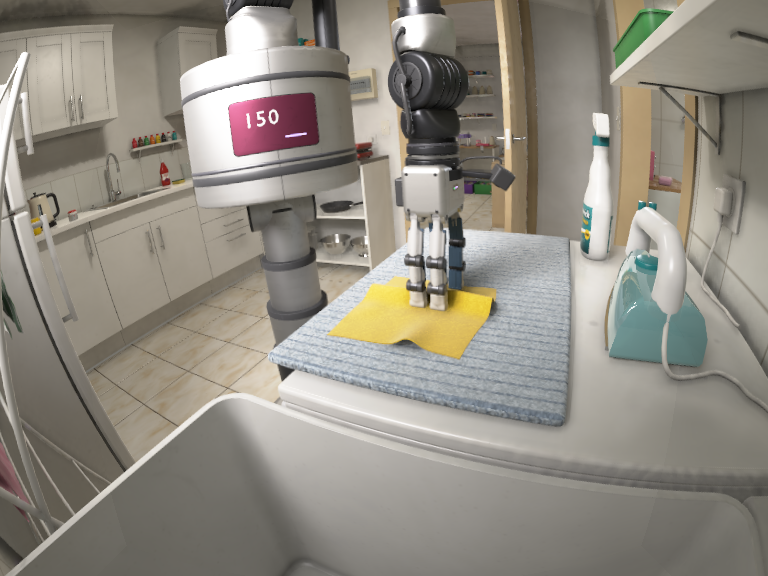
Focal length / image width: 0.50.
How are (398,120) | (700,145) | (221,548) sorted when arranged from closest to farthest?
(221,548) → (700,145) → (398,120)

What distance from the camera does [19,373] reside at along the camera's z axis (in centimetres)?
70.0

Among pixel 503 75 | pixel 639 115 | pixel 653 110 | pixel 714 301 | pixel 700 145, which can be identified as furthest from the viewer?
pixel 653 110

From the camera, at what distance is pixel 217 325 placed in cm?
235.6

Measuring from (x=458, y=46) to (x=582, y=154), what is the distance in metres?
4.17

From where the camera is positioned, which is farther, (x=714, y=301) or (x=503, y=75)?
(x=503, y=75)

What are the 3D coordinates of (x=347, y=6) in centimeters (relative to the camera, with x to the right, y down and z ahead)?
(-29.5, -227.9, 249.2)

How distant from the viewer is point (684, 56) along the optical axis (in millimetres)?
256

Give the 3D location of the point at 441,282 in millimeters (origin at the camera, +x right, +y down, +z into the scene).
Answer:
(69, -7, 451)

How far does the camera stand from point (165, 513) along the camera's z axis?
0.906ft

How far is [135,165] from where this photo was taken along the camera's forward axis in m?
2.48

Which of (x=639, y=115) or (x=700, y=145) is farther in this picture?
(x=639, y=115)

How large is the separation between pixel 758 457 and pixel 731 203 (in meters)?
0.41

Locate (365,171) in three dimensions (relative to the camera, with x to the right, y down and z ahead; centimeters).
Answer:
(-13.1, -82.4, 261.0)

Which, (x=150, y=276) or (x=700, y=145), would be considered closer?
(x=700, y=145)

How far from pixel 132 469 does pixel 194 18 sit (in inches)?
151.52

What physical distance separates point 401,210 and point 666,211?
200.4cm

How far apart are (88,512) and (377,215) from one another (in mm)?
2755

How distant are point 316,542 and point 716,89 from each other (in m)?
0.89

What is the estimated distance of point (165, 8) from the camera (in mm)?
2169

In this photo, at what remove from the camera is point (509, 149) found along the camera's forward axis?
5.504ft

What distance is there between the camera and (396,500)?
0.30 meters

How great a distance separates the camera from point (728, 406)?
0.842ft
